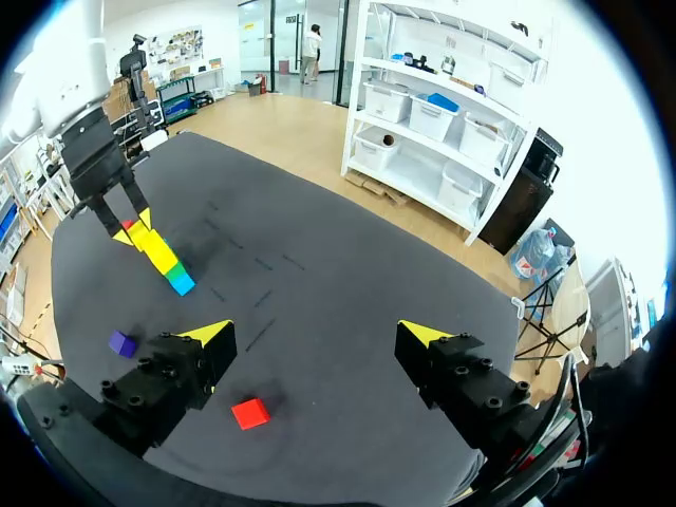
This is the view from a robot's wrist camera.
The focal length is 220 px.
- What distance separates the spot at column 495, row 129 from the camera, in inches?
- 35.9 in
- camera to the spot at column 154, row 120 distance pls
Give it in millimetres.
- 1857 mm
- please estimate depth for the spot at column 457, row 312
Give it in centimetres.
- 29.9 cm
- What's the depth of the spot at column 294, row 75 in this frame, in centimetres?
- 348.1 cm
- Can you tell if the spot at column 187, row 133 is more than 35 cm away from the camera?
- yep
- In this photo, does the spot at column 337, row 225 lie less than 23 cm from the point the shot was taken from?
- nope
